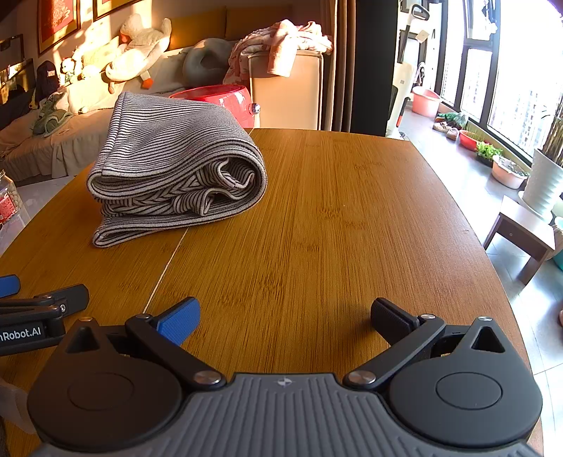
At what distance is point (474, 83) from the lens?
208.4 cm

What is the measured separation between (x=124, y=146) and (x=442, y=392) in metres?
0.271

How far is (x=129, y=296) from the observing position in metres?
0.161

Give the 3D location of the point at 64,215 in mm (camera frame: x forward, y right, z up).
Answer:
(238, -272, 30)

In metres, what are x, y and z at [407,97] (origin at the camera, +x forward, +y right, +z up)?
(1.497, 0.861, 0.999)

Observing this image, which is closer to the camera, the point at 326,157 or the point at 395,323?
the point at 395,323

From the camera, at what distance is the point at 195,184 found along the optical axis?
19.8 cm

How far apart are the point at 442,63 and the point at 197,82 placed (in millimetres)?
3576

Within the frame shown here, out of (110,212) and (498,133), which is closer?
(110,212)

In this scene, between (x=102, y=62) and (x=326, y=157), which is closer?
(x=326, y=157)

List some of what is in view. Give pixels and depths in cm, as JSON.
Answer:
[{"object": "red tub", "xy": [225, 98], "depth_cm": 57.7}, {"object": "cabinet", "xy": [285, 91], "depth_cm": 75.6}]

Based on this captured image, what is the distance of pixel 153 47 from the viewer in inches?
45.22

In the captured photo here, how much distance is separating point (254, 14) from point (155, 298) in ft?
5.536

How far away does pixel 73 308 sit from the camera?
0.397 ft

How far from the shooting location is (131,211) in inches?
8.13

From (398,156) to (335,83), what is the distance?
29.90 inches

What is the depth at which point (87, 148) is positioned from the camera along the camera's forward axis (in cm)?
93.9

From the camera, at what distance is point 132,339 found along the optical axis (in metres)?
0.077
